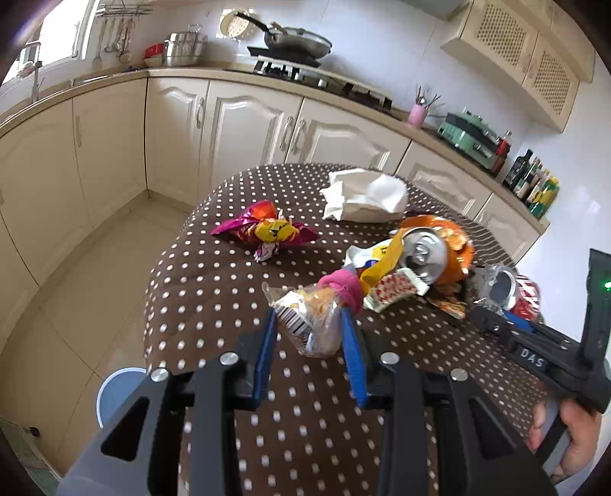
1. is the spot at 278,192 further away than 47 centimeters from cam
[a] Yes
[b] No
[b] No
